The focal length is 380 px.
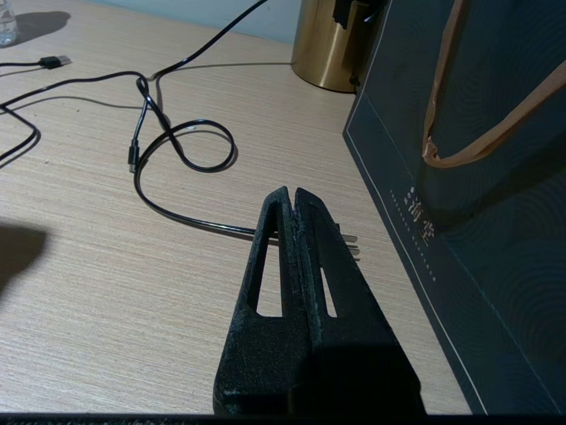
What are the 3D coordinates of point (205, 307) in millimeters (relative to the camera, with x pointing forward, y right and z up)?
(244, -50, -62)

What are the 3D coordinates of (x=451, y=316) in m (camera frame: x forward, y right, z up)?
(0.250, 0.108, -0.067)

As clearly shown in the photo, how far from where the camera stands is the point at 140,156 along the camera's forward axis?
13.10 inches

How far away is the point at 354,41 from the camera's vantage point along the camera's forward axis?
429mm

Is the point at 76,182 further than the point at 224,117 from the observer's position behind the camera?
No

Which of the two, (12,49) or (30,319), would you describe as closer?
(30,319)

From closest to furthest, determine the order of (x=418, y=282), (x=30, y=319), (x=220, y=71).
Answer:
(x=30, y=319)
(x=418, y=282)
(x=220, y=71)

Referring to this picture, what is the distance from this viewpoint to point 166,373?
211mm

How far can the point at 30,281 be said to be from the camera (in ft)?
0.766

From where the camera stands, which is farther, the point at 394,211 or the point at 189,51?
the point at 189,51

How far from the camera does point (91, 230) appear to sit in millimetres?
269

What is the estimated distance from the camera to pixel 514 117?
0.159 metres

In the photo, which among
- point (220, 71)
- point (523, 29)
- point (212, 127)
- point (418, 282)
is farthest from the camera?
point (220, 71)

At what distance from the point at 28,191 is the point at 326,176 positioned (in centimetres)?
25.0

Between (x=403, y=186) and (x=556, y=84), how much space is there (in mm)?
162

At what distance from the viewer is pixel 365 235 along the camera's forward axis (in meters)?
0.318

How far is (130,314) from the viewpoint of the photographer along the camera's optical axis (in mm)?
231

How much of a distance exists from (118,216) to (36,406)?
136 mm

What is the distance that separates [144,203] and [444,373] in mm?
244

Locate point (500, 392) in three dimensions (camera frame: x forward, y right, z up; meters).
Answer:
(0.211, 0.118, -0.098)

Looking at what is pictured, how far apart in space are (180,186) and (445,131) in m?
0.203

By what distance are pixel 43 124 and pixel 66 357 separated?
0.767 feet

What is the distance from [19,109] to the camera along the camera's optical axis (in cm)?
34.9
